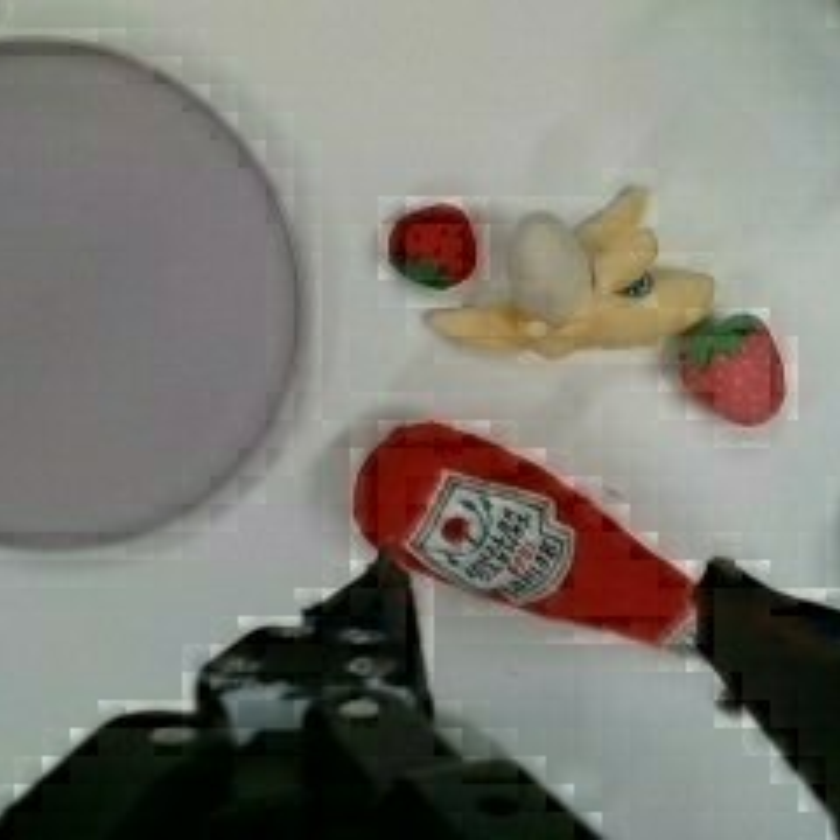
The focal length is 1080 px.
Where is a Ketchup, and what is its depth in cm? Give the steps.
Position in the image: (523, 540)
Edge pixels: (505, 604), (556, 478)
Apparent size = sqrt((556 - 505)^2 + (604 - 478)^2) = 136 px
Physical size: about 6.6 cm
Depth = focal length * physical size / apparent size = 1080 * 6.6 / 136 = 52.4 cm
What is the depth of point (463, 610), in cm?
54.9
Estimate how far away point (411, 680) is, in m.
0.12
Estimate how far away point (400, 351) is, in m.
0.55
